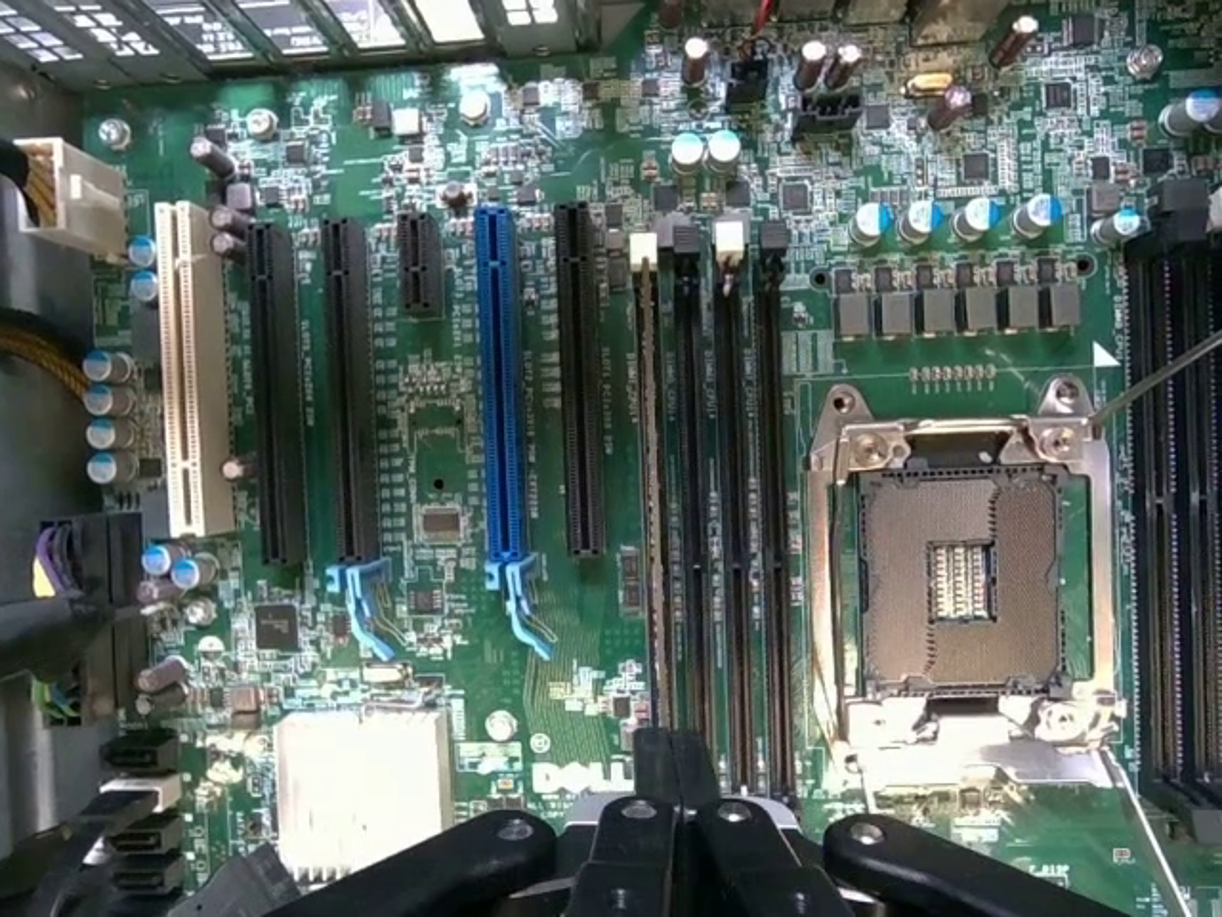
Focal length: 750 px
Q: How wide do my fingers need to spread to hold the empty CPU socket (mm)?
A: 49
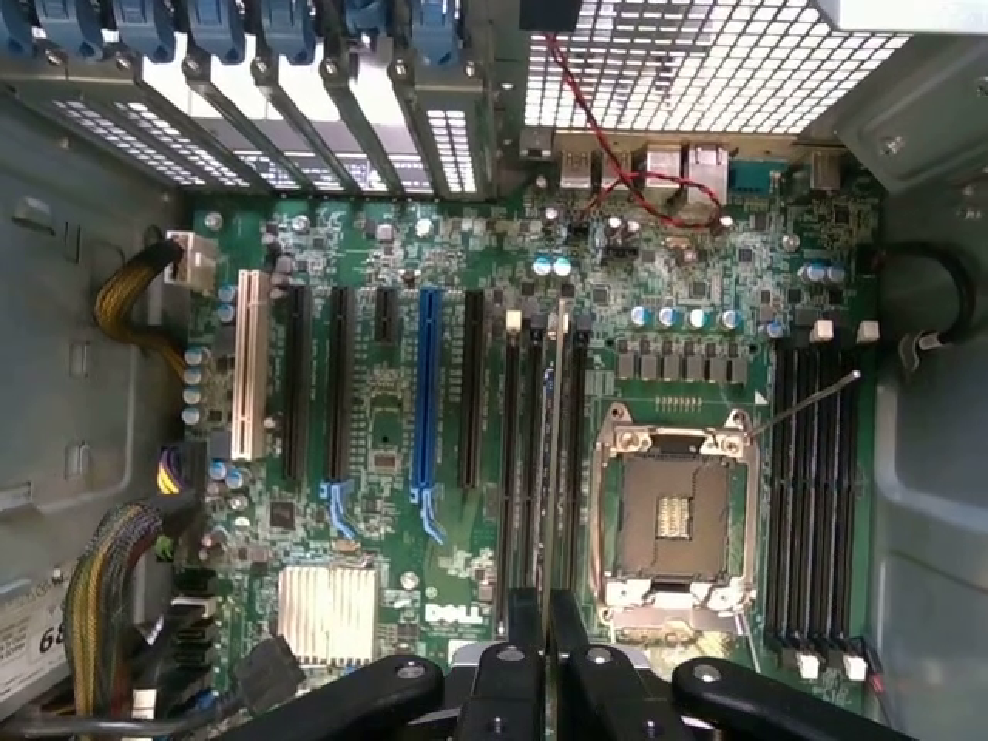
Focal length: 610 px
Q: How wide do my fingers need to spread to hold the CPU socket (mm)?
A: 77
